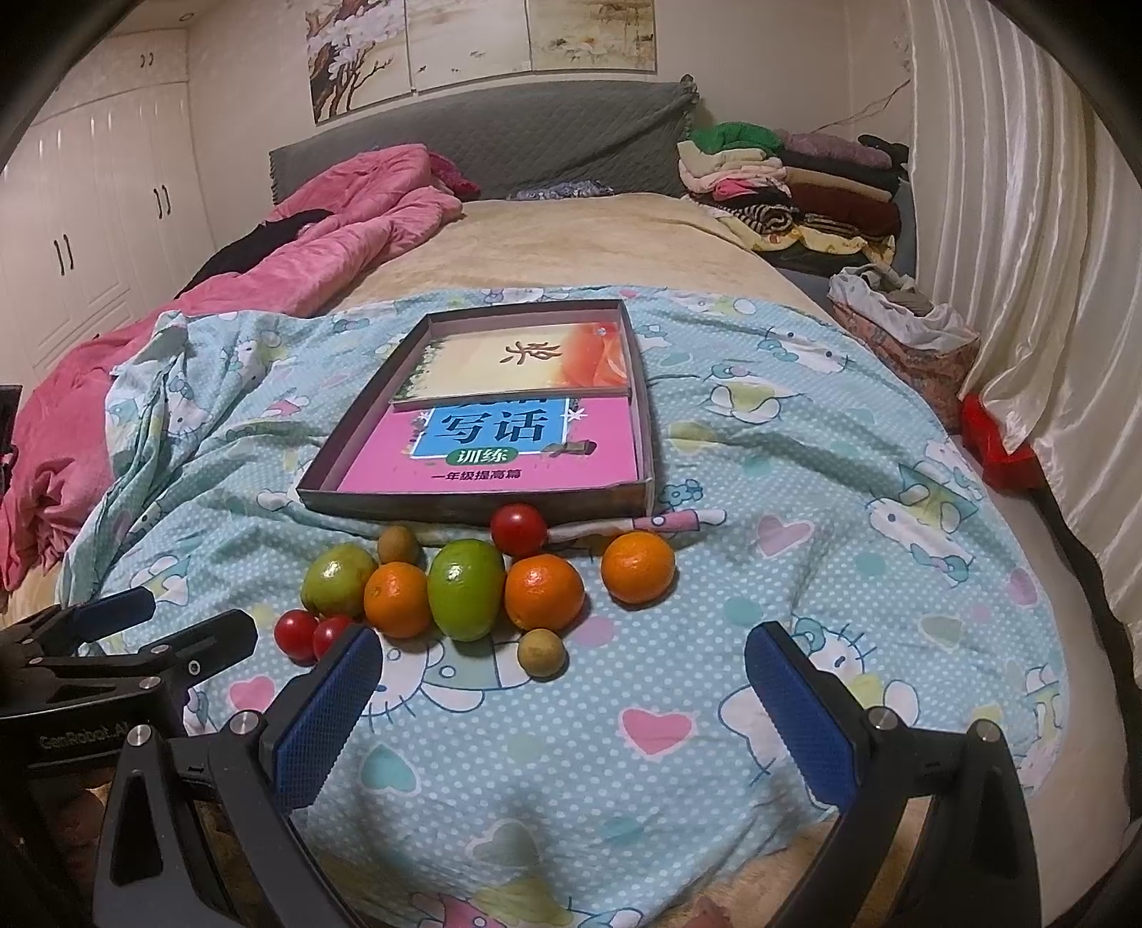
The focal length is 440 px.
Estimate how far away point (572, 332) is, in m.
0.43
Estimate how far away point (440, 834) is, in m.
0.14
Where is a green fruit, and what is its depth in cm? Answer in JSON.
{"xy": [465, 575], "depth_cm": 20.8}
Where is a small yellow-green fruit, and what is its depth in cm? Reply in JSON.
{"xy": [541, 655], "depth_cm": 19.5}
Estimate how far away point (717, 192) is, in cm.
126.0
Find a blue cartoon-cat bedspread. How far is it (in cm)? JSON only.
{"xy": [485, 797], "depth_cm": 15.6}
